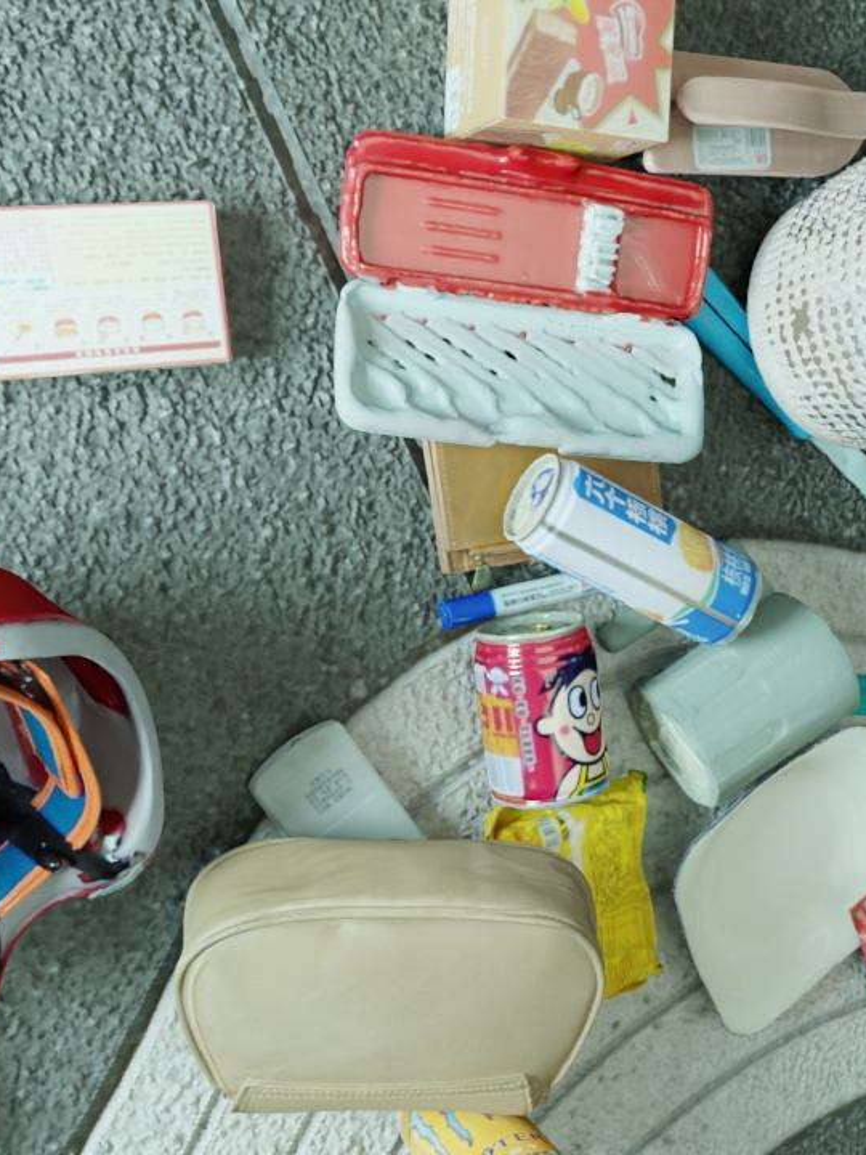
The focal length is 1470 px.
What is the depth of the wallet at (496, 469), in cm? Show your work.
Edge pixels: (432, 509), (660, 480)
Physical size ≈ 12.4 cm
Size in the image = √((660 - 432)² + (509 - 480)²) = 230 px
Distance from the camera = focal length · physical size / size in the image = 1470 · 12.4 / 230 = 79.3 cm
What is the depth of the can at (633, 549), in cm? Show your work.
Edge pixels: (514, 486), (754, 613)
Physical size ≈ 14.2 cm
Size in the image = √((754 - 514)² + (613 - 486)²) = 272 px
Distance from the camera = focal length · physical size / size in the image = 1470 · 14.2 / 272 = 76.7 cm
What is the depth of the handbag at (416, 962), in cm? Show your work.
Edge pixels: (175, 973), (604, 981)
Physical size ≈ 21.2 cm
Size in the image = √((604 - 175)² + (981 - 973)²) = 429 px
Distance from the camera = focal length · physical size / size in the image = 1470 · 21.2 / 429 = 72.6 cm
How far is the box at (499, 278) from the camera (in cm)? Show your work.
Edge pixels: (340, 299), (699, 299)
Physical size ≈ 18.6 cm
Size in the image = 699 - 340 = 359 px
Distance from the camera = focal length · physical size / size in the image = 1470 · 18.6 / 359 = 76.2 cm
